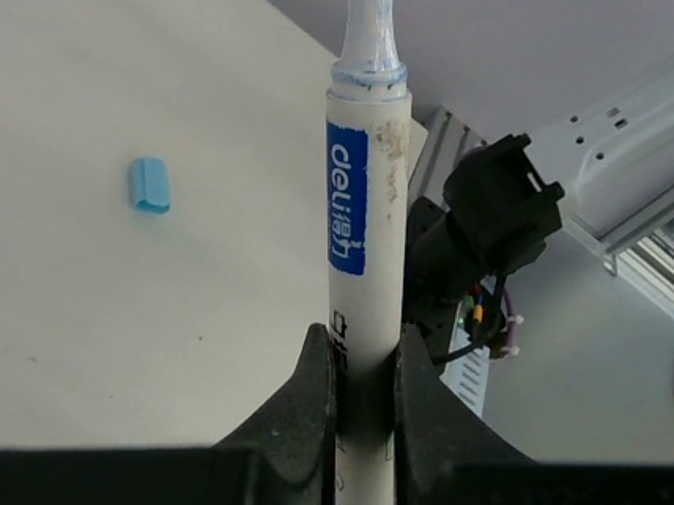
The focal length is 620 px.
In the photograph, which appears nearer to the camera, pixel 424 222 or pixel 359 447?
pixel 359 447

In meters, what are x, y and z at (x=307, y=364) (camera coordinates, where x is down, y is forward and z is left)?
(0.022, 0.123, 0.006)

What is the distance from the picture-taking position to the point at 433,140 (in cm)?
72.0

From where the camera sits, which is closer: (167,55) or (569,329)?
(167,55)

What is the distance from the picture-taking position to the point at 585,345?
0.647m

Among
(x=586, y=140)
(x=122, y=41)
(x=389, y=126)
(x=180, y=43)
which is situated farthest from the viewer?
(x=180, y=43)

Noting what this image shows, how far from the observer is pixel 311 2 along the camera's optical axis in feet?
2.454

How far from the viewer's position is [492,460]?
0.076 m

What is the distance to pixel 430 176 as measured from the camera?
66.9cm

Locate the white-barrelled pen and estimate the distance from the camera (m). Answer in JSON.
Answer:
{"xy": [366, 183], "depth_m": 0.105}

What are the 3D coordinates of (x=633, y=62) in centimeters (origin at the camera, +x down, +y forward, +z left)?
(-21.7, 68.4, -33.9)

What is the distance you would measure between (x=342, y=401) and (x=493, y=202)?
342mm

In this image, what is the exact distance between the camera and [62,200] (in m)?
0.401

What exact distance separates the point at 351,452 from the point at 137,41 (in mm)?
484

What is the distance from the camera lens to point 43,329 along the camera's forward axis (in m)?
0.346

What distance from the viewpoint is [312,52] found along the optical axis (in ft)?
2.246

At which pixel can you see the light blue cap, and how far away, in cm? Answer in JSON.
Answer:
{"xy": [148, 186], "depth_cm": 42.7}

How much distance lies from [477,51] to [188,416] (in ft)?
1.822

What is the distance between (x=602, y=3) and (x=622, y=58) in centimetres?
6.9
